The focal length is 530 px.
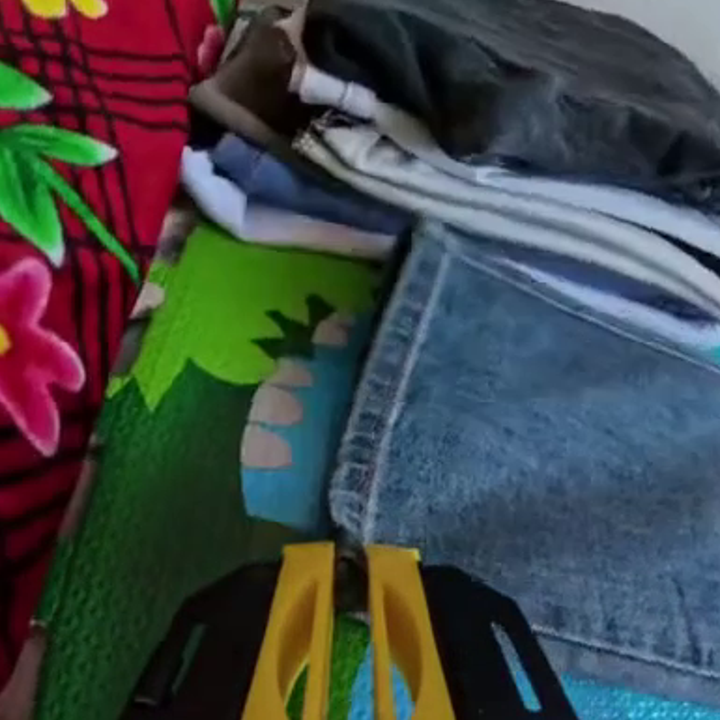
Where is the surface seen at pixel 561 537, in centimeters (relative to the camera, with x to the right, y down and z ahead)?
(9.2, 7.5, 21.7)

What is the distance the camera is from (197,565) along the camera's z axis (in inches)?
6.76

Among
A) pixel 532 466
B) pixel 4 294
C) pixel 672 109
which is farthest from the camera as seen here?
pixel 672 109

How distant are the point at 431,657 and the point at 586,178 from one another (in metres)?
0.268

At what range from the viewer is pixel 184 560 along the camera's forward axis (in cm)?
17.2

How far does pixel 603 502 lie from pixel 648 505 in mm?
32

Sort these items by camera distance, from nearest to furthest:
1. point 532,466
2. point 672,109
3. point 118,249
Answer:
point 118,249, point 532,466, point 672,109

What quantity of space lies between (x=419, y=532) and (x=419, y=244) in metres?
0.159

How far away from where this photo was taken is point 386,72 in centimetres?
23.3

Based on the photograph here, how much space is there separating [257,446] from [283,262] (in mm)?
116

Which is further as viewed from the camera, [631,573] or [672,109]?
[672,109]

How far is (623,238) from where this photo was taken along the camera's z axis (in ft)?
0.923

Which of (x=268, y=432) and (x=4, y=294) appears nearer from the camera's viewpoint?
(x=4, y=294)

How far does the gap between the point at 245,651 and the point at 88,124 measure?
0.203m

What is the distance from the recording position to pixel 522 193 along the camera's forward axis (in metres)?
0.274

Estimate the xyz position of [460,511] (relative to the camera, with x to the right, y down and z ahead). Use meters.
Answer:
(0.042, 0.061, 0.209)

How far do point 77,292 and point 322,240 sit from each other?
0.154m

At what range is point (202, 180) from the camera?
0.895ft

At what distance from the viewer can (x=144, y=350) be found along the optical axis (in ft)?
0.744

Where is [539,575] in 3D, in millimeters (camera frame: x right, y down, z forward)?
(77, 86, 201)

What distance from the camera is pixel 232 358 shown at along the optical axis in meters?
0.237

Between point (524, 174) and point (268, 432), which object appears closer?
point (268, 432)

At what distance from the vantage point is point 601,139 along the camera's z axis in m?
0.252
